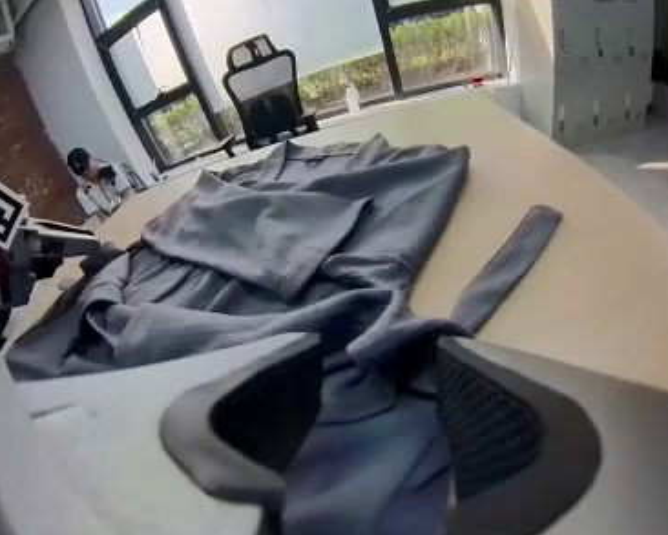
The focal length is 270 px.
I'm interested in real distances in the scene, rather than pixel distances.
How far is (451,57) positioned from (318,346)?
244.4 cm

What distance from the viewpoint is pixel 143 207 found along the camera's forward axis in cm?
61.9

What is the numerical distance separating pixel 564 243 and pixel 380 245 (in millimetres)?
150

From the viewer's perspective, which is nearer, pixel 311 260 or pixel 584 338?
pixel 584 338

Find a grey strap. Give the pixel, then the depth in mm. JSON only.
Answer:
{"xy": [513, 256], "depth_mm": 180}

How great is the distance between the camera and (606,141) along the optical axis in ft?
3.87

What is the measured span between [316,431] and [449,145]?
1.175ft

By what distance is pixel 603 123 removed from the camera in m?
1.12

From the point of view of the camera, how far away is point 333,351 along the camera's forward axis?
180mm

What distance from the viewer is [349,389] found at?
158mm

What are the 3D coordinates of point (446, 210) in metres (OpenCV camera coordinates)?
(0.101, -0.049, 0.231)

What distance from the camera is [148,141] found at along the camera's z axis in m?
2.45

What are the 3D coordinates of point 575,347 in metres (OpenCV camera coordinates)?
(0.136, 0.055, 0.126)

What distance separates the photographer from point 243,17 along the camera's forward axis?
1.60 m

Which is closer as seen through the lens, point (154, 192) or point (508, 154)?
point (508, 154)

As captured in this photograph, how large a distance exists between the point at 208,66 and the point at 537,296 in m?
2.76

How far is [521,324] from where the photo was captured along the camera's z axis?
151 mm

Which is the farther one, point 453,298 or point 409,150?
point 409,150
